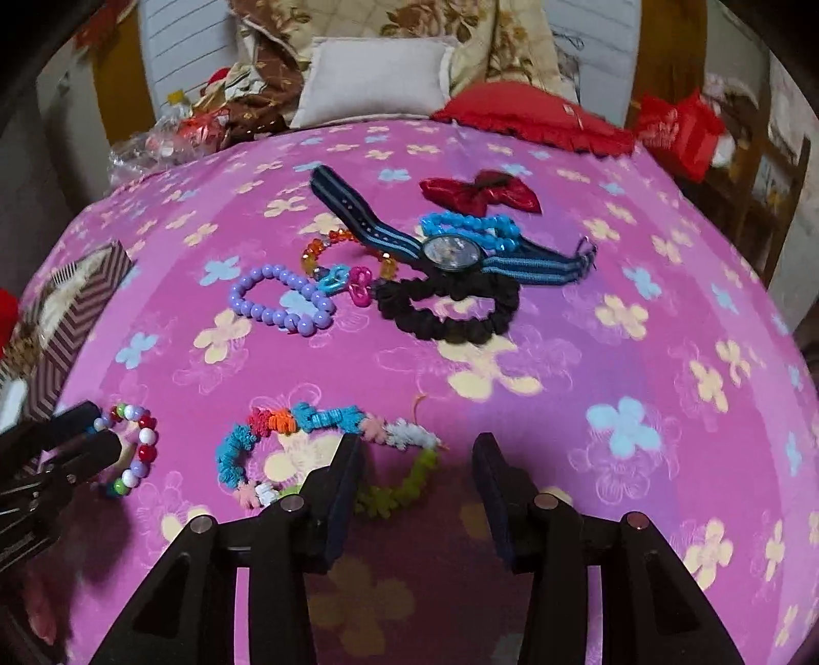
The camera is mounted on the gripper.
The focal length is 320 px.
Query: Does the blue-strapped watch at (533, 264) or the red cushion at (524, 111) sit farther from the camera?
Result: the red cushion
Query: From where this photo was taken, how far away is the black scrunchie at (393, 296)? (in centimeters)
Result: about 16.2cm
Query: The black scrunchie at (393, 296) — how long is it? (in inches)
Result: about 2.8in
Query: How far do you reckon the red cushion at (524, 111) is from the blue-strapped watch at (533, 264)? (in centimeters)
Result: about 45.7cm
